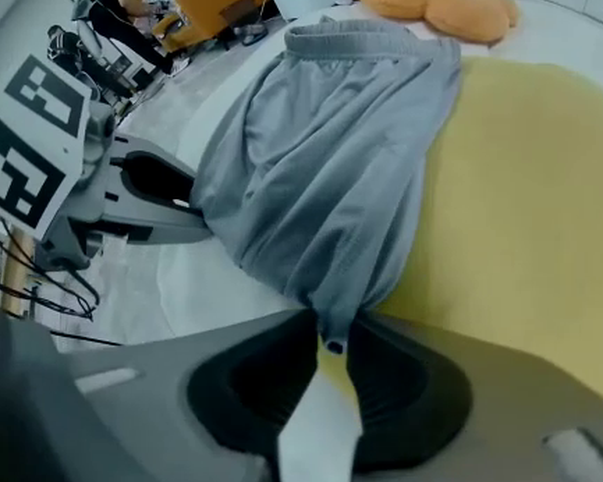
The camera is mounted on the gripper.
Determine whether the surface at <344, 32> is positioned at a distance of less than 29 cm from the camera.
yes
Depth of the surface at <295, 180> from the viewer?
roughly 13.7 cm
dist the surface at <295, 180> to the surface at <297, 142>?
roughly 3.0 cm
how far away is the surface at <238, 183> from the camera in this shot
roughly 16.1 cm
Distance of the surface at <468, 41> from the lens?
roughly 15.9 cm
